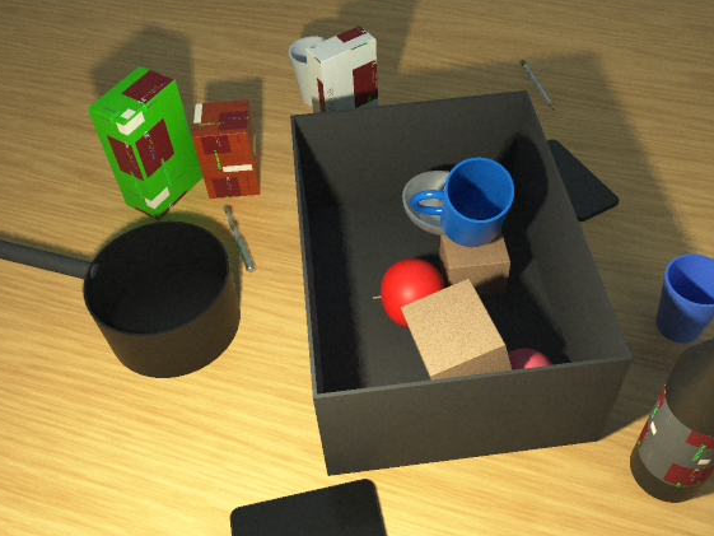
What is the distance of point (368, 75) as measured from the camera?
1.080 meters

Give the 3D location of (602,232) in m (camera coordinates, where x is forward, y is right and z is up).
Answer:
(1.042, 0.332, 0.048)

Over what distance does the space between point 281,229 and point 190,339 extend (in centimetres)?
24.4

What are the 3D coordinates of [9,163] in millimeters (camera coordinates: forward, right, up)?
(1187, -529, 159)

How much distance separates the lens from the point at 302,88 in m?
1.211

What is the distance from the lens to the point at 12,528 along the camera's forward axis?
32.74 inches

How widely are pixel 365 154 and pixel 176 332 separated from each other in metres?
0.345

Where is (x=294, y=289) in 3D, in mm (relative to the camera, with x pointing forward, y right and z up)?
(1009, -81, -28)

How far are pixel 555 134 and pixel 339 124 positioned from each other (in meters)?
0.375

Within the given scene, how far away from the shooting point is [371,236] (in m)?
1.055

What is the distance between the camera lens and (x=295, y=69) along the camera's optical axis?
3.877 ft

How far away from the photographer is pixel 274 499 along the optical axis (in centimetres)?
82.7

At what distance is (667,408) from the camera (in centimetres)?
71.6

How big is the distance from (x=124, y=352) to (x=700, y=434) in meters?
0.616

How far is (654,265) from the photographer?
100.3cm

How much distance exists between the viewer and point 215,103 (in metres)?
1.067

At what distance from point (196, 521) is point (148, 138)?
48.2cm
